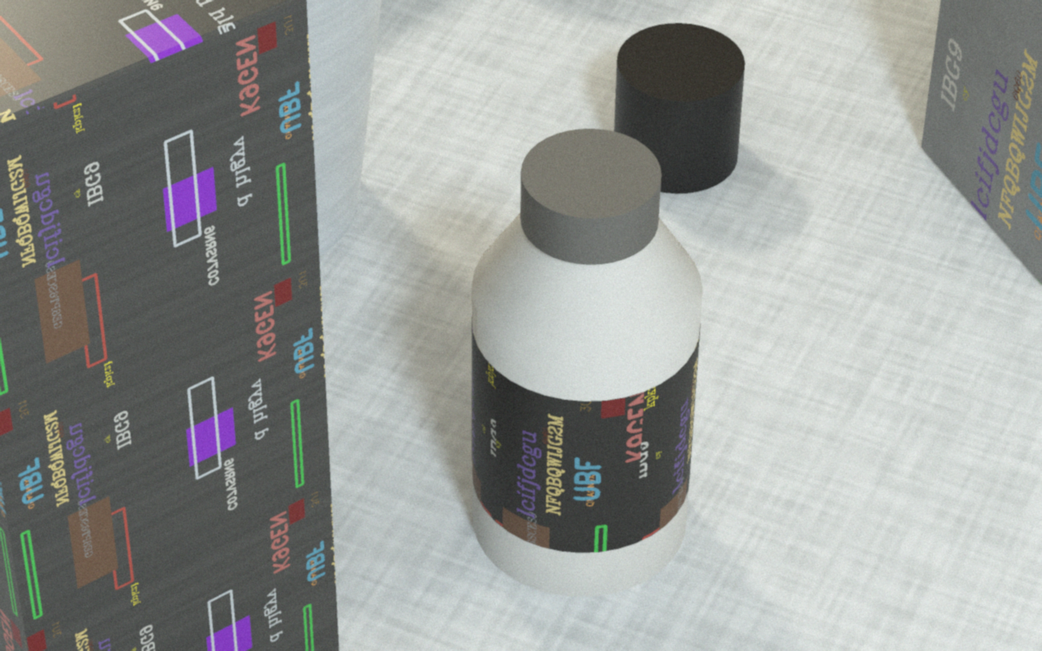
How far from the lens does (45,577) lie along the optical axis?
57.6 cm

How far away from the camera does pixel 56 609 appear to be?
583mm

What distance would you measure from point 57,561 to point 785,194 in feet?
0.901

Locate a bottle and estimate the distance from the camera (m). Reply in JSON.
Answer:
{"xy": [584, 373], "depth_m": 0.625}

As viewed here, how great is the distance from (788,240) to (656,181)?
0.508 feet

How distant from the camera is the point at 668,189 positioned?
0.779 meters

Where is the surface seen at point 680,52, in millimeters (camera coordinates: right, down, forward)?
(42, -73, 774)

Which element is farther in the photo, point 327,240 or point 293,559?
point 327,240

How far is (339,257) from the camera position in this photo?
0.760m

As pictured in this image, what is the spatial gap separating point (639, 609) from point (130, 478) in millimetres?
147

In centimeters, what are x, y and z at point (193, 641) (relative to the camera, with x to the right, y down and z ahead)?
(-6.9, 6.7, 61.7)

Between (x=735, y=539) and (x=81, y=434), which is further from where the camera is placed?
(x=735, y=539)

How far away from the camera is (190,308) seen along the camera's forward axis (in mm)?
557

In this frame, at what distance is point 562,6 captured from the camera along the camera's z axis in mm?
842

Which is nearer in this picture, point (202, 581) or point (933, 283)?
point (202, 581)

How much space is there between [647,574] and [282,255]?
0.153m

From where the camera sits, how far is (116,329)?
54.8cm

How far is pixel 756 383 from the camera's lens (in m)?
0.727
